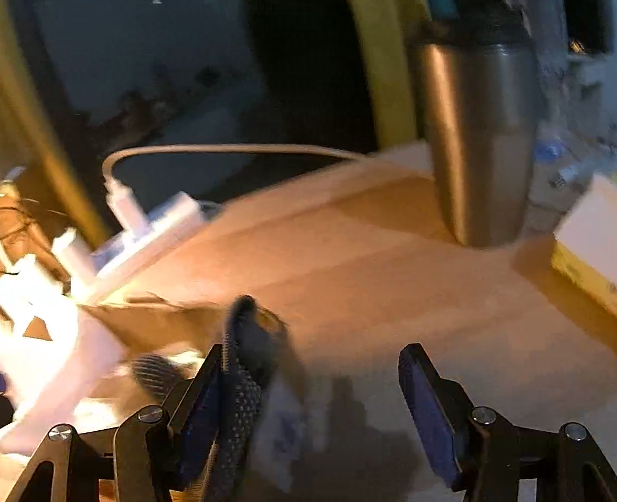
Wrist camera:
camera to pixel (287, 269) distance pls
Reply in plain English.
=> 28.5 cm, roughly.
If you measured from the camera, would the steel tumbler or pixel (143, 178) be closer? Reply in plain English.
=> The steel tumbler is closer.
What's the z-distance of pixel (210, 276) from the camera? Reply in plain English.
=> About 31.0 cm from the camera.
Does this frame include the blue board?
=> No
